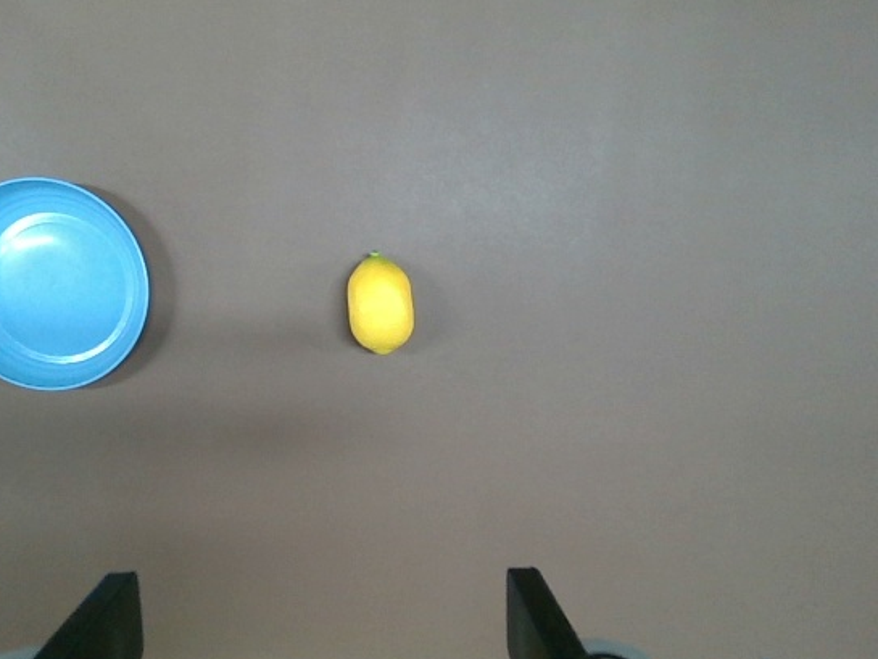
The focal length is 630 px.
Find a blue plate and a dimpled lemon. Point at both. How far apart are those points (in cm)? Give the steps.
Blue plate: pixel (42, 271), depth ≈ 58.9 cm
Dimpled lemon: pixel (379, 284), depth ≈ 53.7 cm
Offset in the image plane ≈ 31.9 cm
Depth offset = 58.9 - 53.7 = 5.2 cm
Distance = √(offset in the image plane² + depth offset²) = √(31.9² + 5.2²) = 32.3 cm
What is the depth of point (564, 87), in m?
0.567
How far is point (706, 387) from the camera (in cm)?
61.1
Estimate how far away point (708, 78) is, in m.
0.564
